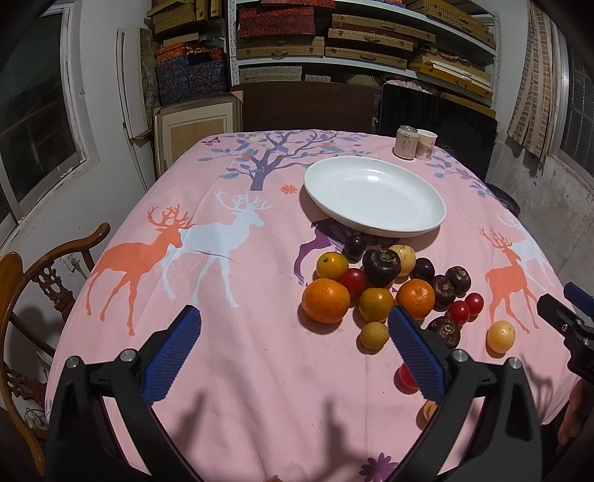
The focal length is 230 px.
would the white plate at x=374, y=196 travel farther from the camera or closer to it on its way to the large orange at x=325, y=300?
closer
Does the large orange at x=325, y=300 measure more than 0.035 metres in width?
yes
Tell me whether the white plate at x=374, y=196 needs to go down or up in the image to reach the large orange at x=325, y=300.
down
